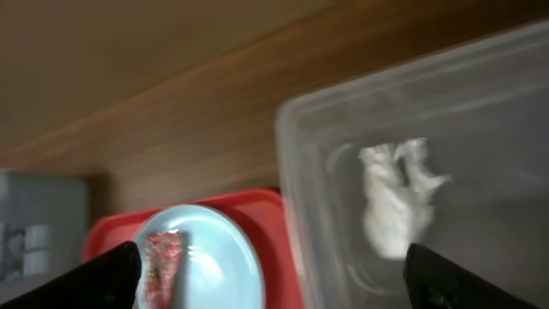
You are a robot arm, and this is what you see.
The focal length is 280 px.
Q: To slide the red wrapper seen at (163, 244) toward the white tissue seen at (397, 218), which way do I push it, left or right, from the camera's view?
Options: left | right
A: right
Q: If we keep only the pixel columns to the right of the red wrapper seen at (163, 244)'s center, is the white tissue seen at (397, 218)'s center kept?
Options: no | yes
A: yes
